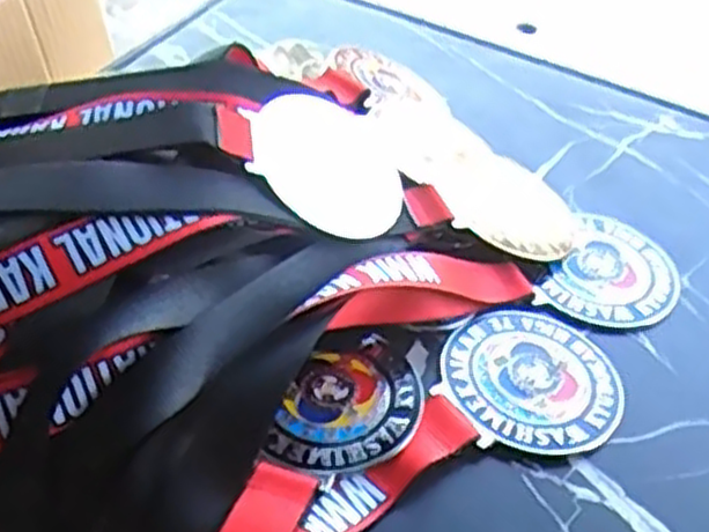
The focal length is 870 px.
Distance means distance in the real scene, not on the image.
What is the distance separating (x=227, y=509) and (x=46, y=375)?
0.080m

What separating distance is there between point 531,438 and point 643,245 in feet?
0.466

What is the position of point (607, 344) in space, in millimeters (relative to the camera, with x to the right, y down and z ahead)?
(113, 35, 394)

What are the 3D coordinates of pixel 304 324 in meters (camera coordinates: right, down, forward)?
(-0.019, 0.023, 0.336)

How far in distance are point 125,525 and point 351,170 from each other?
18.1cm

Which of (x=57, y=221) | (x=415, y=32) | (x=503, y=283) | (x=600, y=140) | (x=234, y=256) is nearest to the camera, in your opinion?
(x=57, y=221)

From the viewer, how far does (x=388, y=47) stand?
0.549 m

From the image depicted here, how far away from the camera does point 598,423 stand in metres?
0.360

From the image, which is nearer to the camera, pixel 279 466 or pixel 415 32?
pixel 279 466

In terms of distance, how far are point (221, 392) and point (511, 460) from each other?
117 millimetres

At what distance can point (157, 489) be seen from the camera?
0.307m

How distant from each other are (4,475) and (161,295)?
8.5 centimetres

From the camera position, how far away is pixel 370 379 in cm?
36.0

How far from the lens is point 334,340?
1.213 feet

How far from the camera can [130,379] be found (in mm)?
312

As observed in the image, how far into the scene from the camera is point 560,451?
13.69 inches

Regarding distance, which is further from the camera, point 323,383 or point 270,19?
point 270,19

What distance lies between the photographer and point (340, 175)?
1.291 feet

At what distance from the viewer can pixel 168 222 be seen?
13.08 inches

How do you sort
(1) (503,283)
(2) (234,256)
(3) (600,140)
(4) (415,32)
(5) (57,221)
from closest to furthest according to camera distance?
(5) (57,221) < (2) (234,256) < (1) (503,283) < (3) (600,140) < (4) (415,32)

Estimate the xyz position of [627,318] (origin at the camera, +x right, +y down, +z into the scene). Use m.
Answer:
(0.125, 0.024, 0.406)

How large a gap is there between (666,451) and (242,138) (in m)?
0.216

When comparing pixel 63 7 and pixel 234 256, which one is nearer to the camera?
pixel 234 256
